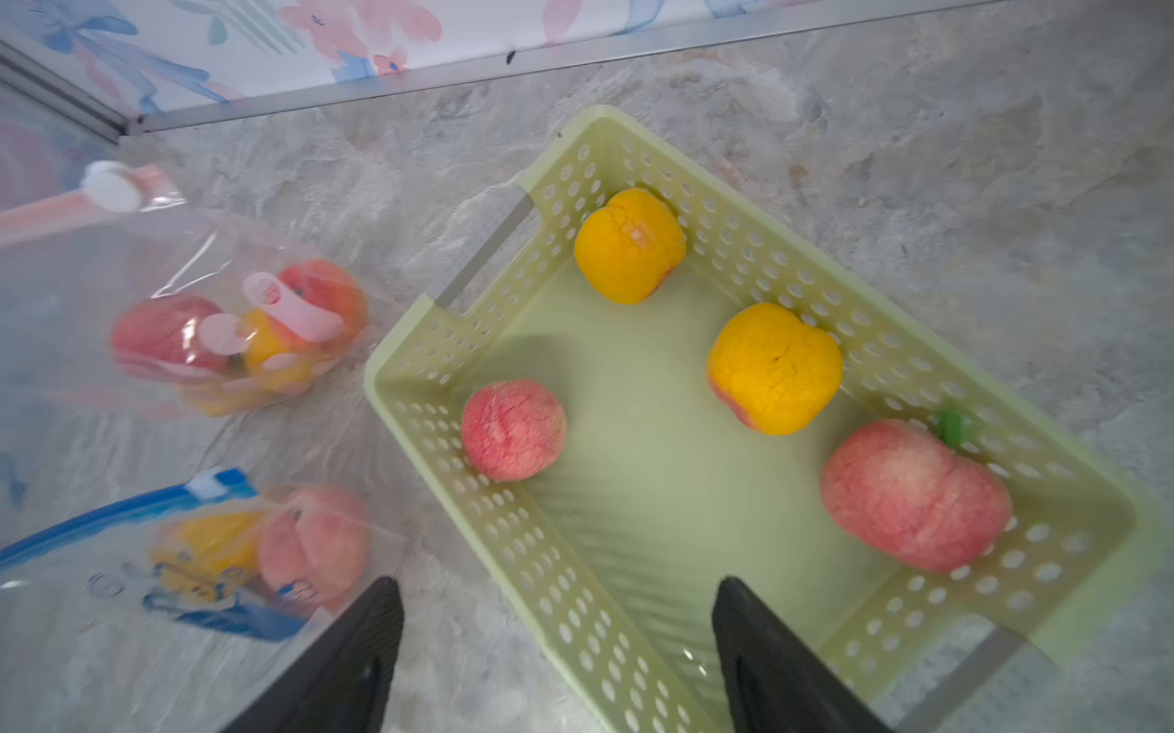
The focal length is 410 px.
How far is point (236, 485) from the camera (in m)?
0.20
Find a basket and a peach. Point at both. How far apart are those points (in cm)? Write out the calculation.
Basket: pixel (674, 499), depth: about 27.3 cm
Peach: pixel (911, 497), depth: about 19.4 cm
Gap in the image plane: about 9.4 cm
Depth gap = 27.3 - 19.4 = 7.9 cm
Total distance = sqrt(gap in the image plane^2 + depth gap^2) = sqrt(9.4^2 + 7.9^2) = 12.3 cm
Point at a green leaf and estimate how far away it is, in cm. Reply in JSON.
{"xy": [217, 34], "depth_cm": 40.4}
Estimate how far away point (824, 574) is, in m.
0.25
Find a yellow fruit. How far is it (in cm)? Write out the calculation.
Pixel: (630, 245)
Opposite edges: (595, 211), (664, 280)
Size in the image = sqrt((664 - 595)^2 + (280 - 211)^2) = 98 px
True size: about 5.9 cm
Depth = focal length * true size / size in the image = 410 * 5.9 / 98 = 24.7 cm
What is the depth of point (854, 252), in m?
0.27
